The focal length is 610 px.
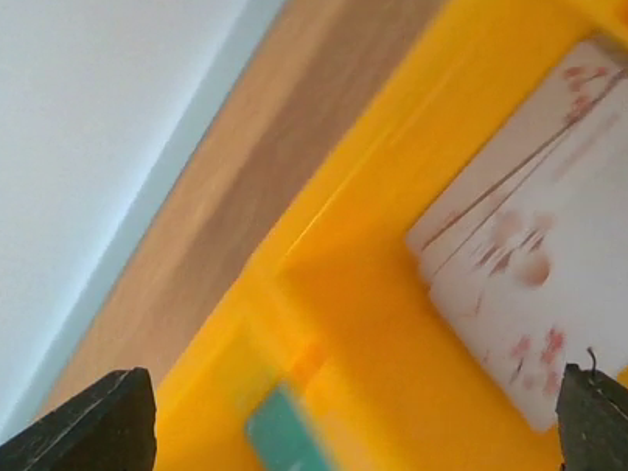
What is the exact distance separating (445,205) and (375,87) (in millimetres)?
68

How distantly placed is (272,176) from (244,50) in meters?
0.068

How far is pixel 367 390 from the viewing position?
158 millimetres

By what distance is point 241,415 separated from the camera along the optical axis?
0.252 metres

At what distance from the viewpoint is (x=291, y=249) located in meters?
0.167

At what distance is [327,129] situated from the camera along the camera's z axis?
256mm

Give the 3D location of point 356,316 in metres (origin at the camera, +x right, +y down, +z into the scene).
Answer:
(0.012, 0.022, 0.173)

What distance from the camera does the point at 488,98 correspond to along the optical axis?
0.162 metres

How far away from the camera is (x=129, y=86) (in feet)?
0.989

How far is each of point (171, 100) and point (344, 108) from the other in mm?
116

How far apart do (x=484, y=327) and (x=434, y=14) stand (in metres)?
0.114

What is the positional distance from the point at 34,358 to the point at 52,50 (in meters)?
0.252

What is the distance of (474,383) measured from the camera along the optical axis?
181 mm

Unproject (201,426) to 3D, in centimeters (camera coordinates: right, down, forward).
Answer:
(-4.2, 7.1, 23.8)

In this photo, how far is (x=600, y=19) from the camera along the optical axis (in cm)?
11.6

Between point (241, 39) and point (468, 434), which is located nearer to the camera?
point (468, 434)

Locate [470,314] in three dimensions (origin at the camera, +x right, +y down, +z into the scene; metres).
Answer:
(0.048, 0.024, 0.188)

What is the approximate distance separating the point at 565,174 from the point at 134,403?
13.1cm

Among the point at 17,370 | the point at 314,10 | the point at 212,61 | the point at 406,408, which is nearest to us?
the point at 406,408

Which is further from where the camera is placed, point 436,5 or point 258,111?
point 258,111

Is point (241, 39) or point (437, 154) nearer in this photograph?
point (437, 154)

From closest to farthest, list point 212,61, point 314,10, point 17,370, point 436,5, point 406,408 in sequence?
1. point 406,408
2. point 436,5
3. point 314,10
4. point 212,61
5. point 17,370

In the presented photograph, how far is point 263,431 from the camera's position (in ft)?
0.844
